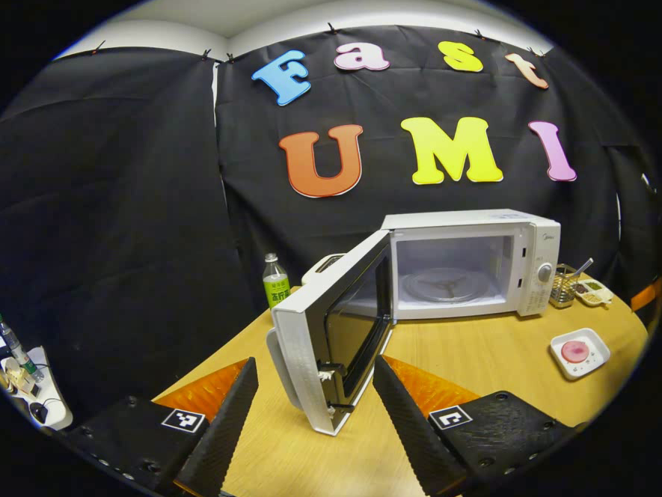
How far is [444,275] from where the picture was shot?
0.598 metres

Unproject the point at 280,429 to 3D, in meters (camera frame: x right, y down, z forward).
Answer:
(-0.068, 0.288, 0.239)

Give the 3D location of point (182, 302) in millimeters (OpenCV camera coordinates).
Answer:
(-504, 203, 683)

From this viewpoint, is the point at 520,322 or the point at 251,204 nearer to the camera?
the point at 520,322

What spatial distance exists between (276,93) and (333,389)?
1.040m

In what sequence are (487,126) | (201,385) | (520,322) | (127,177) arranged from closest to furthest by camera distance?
(201,385) → (520,322) → (127,177) → (487,126)

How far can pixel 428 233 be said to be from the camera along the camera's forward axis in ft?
1.378

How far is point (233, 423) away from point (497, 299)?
0.566m

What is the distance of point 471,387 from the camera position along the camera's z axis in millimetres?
264

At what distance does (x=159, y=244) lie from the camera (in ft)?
2.055

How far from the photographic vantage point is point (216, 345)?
2.510 ft

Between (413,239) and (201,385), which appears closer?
(201,385)

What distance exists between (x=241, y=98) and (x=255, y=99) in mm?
64

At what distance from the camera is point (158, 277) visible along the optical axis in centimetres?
62.5

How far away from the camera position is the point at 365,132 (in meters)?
0.740

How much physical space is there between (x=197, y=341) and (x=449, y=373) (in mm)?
808

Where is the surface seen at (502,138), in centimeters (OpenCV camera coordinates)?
(62.9, -46.2, 61.7)

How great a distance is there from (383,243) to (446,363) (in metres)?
0.268

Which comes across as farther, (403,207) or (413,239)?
(403,207)

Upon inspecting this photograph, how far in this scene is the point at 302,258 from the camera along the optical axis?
2.740ft

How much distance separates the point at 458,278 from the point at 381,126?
61.2 centimetres

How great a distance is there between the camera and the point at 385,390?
4.45 inches

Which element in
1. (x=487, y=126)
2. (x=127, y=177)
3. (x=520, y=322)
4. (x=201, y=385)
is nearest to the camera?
(x=201, y=385)
